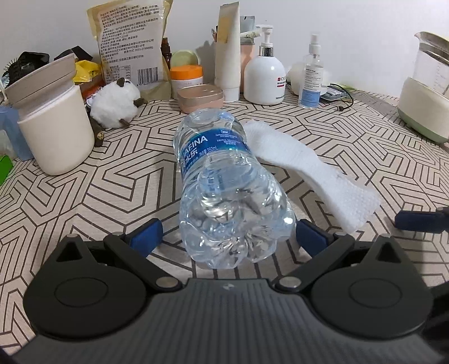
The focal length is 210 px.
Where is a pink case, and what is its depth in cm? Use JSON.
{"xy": [200, 96], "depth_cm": 30.4}
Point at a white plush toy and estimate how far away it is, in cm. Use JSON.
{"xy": [115, 105], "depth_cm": 25.8}
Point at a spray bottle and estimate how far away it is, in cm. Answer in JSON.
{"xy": [311, 75], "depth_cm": 30.0}
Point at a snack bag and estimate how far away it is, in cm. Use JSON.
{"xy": [130, 42], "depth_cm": 29.0}
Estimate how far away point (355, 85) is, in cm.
49.7
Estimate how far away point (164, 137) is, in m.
0.261
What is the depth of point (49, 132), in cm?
16.3
